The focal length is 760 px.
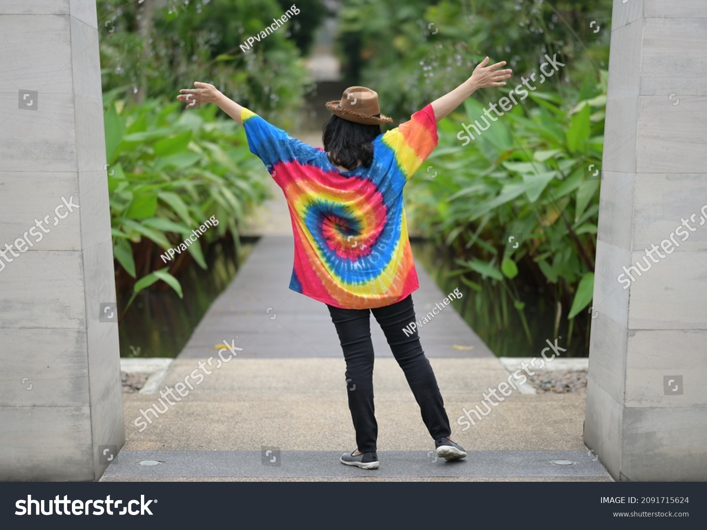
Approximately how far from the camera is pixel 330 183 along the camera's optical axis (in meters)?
2.96

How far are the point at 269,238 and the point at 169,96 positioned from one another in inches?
91.8

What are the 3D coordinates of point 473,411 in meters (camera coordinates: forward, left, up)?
(3.90, -0.62, -0.75)

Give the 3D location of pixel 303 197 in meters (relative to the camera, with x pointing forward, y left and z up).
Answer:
(2.99, 0.20, 0.26)

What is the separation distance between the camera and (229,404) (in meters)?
3.96

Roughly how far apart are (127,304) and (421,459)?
3.58 metres

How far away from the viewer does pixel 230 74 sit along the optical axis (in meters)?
10.2

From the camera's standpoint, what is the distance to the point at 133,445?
3378 millimetres

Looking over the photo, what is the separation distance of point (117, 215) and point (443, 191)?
151 inches

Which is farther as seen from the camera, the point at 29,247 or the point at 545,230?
the point at 545,230

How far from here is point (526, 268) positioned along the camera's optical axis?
7.29m

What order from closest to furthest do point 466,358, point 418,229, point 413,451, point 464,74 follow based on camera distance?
point 413,451 → point 466,358 → point 464,74 → point 418,229

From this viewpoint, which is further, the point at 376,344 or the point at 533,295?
the point at 533,295

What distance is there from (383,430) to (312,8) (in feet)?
77.8

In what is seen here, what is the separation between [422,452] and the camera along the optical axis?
10.9ft

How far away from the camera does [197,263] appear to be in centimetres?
849

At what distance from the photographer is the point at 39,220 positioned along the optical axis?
2.81 m

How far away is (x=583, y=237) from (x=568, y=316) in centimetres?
82

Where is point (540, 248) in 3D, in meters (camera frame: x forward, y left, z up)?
(5.91, -1.45, 0.13)

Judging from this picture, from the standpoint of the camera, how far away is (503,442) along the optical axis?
345cm

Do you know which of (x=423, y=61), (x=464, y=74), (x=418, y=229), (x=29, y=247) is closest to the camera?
(x=29, y=247)

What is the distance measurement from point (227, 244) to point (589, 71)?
5331mm
